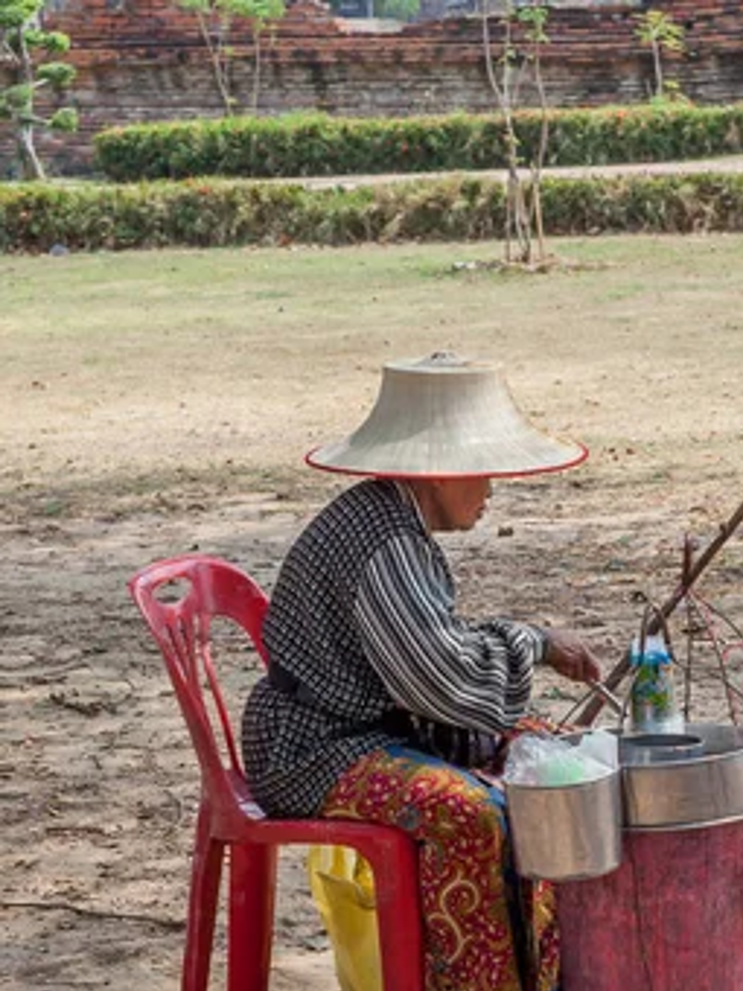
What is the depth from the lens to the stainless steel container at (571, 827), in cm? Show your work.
Edges: (509, 827), (622, 827)
True size across the line of sight ~ 19.4 cm
Size in pixels = 622 - 509 = 113 px
Focal length ~ 5340 px
Distance = focal length * true size / size in pixels = 5340 * 19.4 / 113 = 916.8 cm
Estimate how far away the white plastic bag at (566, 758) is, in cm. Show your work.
Edges: (504, 764), (617, 756)
True size across the line of sight ~ 19.7 cm
Size in pixels = sqrt((617 - 504)**2 + (764 - 756)**2) = 113 px
Distance = focal length * true size / size in pixels = 5340 * 19.7 / 113 = 931.0 cm
